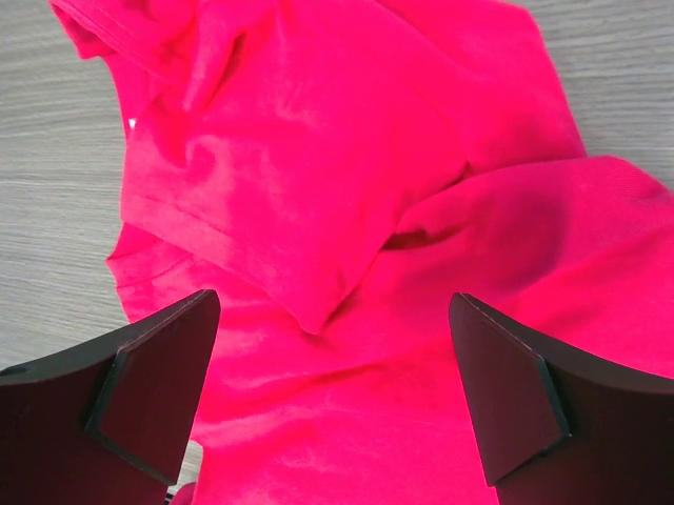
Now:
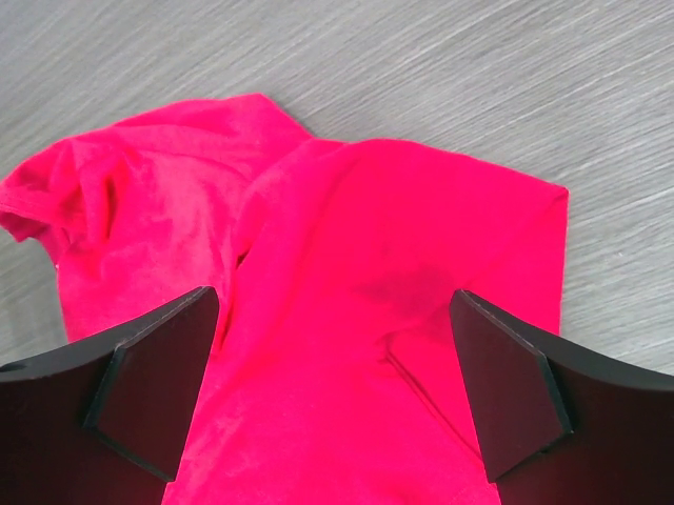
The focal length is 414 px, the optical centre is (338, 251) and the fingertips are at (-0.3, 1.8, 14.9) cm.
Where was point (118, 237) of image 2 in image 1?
[220, 113]
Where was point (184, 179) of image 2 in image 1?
[345, 81]
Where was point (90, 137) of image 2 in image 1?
out of view
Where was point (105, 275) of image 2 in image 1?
[191, 160]
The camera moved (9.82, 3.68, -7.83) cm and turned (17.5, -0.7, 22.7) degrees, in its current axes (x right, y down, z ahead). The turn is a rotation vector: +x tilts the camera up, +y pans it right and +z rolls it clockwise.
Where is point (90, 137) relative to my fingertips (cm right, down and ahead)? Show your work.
Same point in image 1: out of view, so can't triangulate
Depth by eye: about 30.4 cm
Right of the camera: about -18.5 cm
Down from the camera: about -8.5 cm
From the fingertips = (right, down, depth) - fingertips = (-18.5, -8.5, 30.4) - (-0.3, 1.8, 14.9) = (-18.2, -10.3, 15.5) cm
If I closed now, would that point be between the fingertips? no
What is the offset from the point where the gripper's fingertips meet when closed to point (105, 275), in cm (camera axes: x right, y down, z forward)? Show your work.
Same point in image 1: (191, 160)
Lens distortion: small
Corrected for the turn = (191, 160) rotated by (-17.5, 0.7, -22.7) degrees = (198, 347)
Shift in x = 198 - 105 = 93 px
Pixels from centre = 198 - 338 = -140 px
Depth = (focal length * move right - pixels from centre * move ahead) / shift = (414 * 9.82 - (-140) * (-7.83)) / 93 = (4065.48 - 1096.2) / 93 = 2969.28 / 93 = 31.9 cm
Right of the camera: about -18.1 cm
Down from the camera: about 1.8 cm
From the fingertips = (right, down, depth) - fingertips = (-18.1, 1.8, 31.9) - (-0.3, 1.8, 14.9) = (-17.8, 0.0, 17.0) cm
If I closed now, would that point be between the fingertips? no
